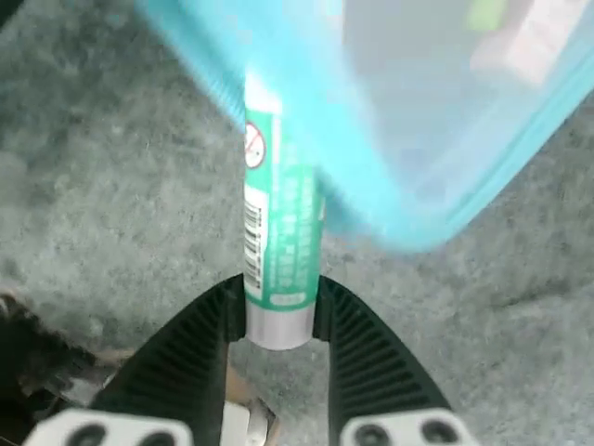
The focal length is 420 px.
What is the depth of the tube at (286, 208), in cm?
11.0
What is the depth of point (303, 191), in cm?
10.2
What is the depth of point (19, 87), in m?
0.178
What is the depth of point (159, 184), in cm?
19.6
